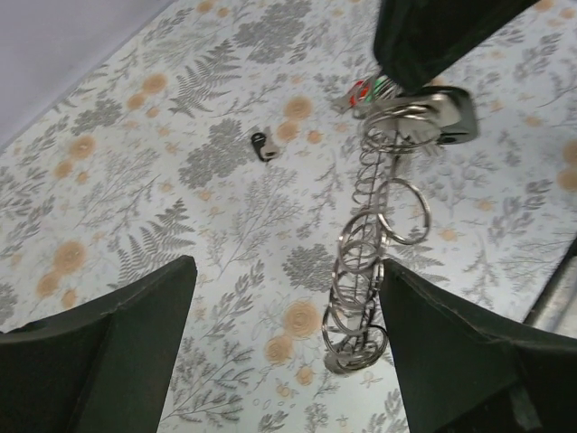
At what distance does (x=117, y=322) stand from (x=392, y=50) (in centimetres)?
9.0

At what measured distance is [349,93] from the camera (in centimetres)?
49.4

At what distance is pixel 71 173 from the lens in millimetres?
508

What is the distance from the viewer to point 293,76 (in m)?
0.521

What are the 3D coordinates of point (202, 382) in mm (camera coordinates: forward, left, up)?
(375, 93, -180)

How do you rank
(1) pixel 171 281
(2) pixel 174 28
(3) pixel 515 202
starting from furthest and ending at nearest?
(2) pixel 174 28, (3) pixel 515 202, (1) pixel 171 281

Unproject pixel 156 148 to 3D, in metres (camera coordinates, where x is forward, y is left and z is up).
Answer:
(0.504, 0.190, 0.097)

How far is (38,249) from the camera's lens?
18.36 inches

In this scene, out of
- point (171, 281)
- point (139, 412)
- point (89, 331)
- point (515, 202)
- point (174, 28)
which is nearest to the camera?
point (89, 331)

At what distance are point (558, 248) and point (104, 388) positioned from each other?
0.453m

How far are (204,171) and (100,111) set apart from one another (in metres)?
0.217

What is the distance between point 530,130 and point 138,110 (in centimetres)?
54.5

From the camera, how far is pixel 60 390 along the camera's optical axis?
6.4cm

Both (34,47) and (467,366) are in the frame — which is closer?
(467,366)

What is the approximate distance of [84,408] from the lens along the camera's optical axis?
0.072 m

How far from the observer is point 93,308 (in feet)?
0.295

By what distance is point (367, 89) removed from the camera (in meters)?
0.488

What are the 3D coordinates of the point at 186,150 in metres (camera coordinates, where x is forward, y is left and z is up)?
(0.495, 0.143, 0.093)

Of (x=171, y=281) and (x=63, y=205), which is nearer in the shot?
(x=171, y=281)

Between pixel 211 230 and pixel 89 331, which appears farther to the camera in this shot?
pixel 211 230

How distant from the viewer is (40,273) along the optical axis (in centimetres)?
45.2

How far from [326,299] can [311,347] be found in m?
0.054

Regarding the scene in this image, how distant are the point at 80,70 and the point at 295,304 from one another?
526 mm
